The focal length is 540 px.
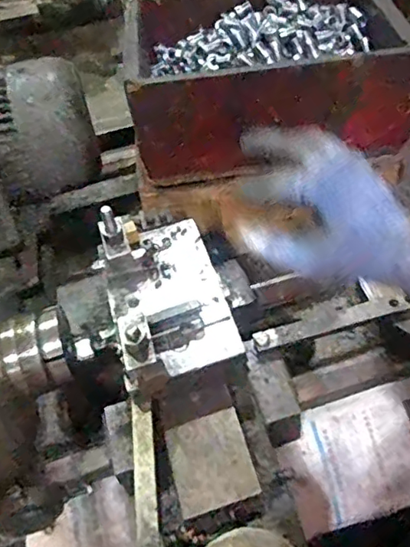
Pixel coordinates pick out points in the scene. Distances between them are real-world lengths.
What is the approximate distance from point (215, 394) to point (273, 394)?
5.6 centimetres

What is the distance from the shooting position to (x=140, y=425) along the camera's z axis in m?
0.512

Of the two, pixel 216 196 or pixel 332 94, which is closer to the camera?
pixel 332 94

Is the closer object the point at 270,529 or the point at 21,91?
the point at 270,529

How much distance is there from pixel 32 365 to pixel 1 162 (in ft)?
0.992

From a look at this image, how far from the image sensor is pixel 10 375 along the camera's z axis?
0.483 metres

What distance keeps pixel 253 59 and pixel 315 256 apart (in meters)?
0.401

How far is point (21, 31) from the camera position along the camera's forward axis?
4.297 feet

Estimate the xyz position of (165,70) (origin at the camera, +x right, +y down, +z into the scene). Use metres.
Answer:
(-0.055, -0.284, 0.722)

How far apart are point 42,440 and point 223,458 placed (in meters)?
0.203

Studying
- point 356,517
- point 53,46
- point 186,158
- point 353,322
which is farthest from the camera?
point 53,46

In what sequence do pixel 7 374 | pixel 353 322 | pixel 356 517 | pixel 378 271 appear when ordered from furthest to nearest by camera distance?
pixel 356 517
pixel 353 322
pixel 7 374
pixel 378 271

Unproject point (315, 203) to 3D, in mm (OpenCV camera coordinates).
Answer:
(74, -48, 363)

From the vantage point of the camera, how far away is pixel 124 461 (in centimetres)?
53.5

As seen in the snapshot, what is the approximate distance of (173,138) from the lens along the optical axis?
691 mm

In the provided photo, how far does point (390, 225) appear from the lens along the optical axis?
0.362 m

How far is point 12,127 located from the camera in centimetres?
67.9

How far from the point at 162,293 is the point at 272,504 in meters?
0.211

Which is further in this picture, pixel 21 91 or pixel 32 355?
pixel 21 91

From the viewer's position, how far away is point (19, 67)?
2.281ft

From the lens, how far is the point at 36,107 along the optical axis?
2.245ft

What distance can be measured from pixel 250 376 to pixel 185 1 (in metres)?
0.527

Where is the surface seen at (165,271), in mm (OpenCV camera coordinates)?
(-42, -5, 584)
